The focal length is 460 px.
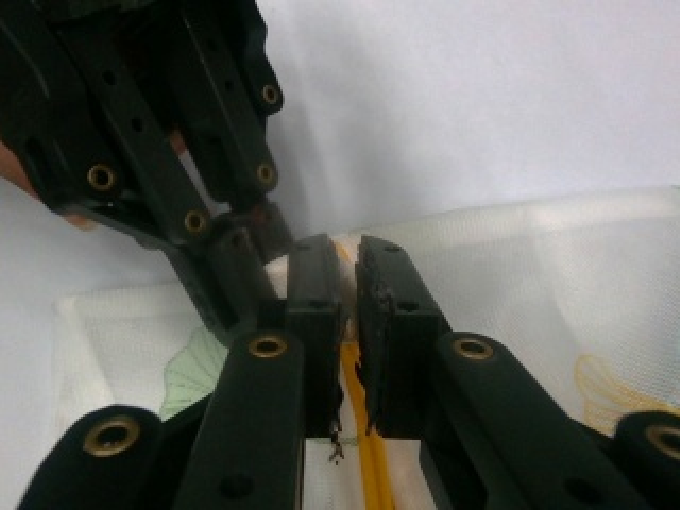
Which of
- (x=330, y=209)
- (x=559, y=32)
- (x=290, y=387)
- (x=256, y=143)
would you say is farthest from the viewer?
(x=559, y=32)

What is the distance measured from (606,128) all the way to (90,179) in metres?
0.196

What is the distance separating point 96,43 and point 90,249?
8.1 centimetres

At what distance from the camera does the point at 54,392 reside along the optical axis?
12.5cm

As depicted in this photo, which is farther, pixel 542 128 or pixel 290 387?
pixel 542 128

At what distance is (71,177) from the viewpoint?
0.085 m

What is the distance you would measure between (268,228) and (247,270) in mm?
25

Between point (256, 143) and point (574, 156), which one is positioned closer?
point (256, 143)

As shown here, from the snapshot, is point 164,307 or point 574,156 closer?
point 164,307

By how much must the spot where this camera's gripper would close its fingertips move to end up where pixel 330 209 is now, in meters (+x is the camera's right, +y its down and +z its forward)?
(-0.002, -0.023, 0.054)

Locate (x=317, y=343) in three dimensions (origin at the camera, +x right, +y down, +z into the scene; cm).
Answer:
(-0.4, 1.4, 7.4)

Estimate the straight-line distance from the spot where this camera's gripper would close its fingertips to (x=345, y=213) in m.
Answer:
0.058

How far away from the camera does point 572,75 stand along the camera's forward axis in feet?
0.694

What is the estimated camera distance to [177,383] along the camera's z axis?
0.130 meters

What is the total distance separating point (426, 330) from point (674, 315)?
118mm

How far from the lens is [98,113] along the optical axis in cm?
8.8

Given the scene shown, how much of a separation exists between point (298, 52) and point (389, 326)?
0.547ft

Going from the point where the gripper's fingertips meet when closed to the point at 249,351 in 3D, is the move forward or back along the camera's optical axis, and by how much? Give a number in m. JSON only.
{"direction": "back", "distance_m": 0.046}

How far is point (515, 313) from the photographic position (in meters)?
0.152

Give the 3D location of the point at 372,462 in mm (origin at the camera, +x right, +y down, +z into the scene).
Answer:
(7, 47, 106)

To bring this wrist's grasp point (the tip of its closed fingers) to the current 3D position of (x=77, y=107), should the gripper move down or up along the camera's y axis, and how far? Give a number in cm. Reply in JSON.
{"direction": "up", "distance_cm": 3.5}

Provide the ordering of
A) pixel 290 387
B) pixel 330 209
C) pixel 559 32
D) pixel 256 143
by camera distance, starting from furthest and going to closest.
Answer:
pixel 559 32, pixel 330 209, pixel 256 143, pixel 290 387

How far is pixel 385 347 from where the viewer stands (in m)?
0.074

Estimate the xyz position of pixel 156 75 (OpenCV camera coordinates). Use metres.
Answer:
(-0.047, -0.046, 0.115)

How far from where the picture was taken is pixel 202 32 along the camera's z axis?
0.360ft

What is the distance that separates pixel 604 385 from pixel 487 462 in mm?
107

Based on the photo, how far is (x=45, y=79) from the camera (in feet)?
0.264
